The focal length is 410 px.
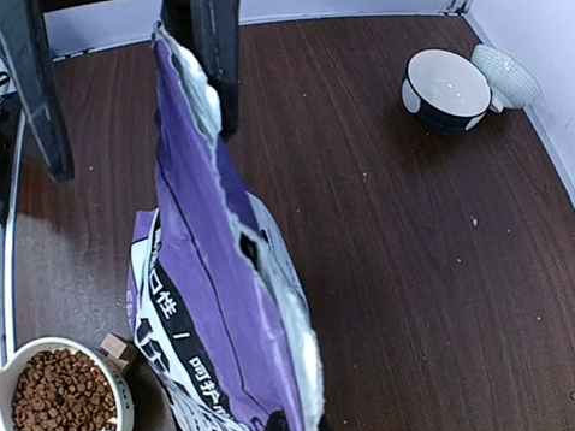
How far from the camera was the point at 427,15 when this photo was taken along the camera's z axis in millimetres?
597

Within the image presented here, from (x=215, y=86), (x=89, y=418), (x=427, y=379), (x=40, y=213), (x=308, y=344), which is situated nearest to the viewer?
(x=308, y=344)

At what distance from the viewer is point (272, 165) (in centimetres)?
45.2

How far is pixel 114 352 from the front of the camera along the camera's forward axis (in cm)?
31.6

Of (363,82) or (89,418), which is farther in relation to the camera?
(363,82)

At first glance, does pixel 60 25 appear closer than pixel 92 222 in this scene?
No

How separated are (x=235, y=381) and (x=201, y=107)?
0.231ft

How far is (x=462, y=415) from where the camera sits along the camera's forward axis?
1.157 ft

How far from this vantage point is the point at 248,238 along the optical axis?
80 mm

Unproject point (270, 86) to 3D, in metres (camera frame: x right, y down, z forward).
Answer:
(-0.022, -0.163, 0.500)

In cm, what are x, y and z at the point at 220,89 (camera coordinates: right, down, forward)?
(-1.7, -3.1, 9.7)

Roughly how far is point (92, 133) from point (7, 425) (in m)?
0.342

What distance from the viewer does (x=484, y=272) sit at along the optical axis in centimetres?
41.8

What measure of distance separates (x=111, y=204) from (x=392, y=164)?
1.060 ft

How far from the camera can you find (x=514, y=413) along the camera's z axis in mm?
354

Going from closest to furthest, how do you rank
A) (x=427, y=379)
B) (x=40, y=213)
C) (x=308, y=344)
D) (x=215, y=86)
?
(x=308, y=344) < (x=215, y=86) < (x=427, y=379) < (x=40, y=213)

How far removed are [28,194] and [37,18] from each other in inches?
16.58

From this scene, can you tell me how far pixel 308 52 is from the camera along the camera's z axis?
1.741 ft

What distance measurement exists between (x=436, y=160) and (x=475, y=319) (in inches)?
7.68

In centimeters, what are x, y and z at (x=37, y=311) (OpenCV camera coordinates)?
(-26.0, 10.0, 36.4)

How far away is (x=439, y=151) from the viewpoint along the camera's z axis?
0.479 m

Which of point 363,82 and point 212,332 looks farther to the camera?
point 363,82
